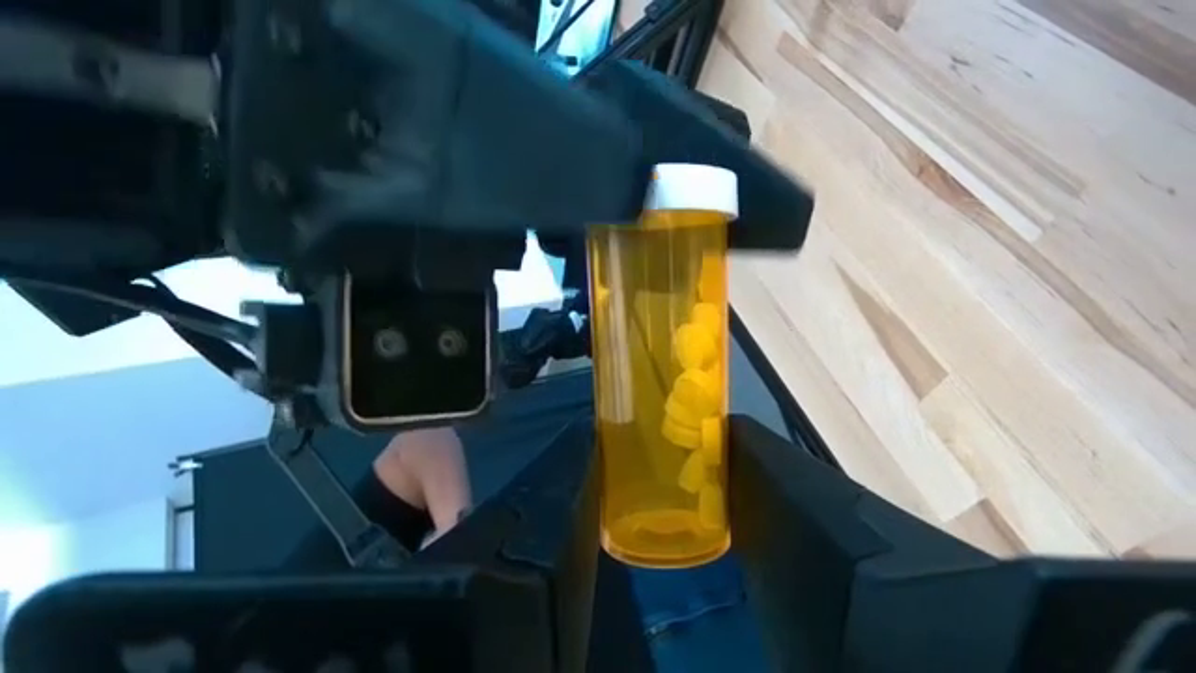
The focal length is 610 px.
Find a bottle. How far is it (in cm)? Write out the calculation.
Pixel: (658, 260)
Endpoints: (654, 567), (663, 165)
Span in the image = sqrt((663 - 654)^2 + (567 - 165)^2) = 402 px
Actual span ≈ 6.3 cm
Depth = focal length * actual span / span in the image = 610 * 6.3 / 402 = 9.6 cm
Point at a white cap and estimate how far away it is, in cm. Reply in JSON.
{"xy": [692, 186], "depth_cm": 9.1}
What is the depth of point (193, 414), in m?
2.101
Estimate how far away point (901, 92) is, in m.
0.383
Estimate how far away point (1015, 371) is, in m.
0.348
